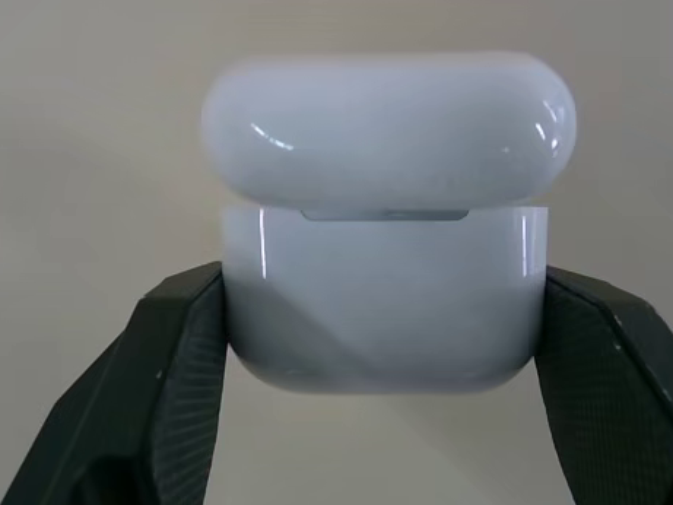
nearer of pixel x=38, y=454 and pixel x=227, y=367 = pixel x=38, y=454
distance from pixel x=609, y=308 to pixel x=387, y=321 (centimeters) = 3.0
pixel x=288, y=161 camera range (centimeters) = 7.6
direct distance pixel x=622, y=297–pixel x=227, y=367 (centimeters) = 5.9
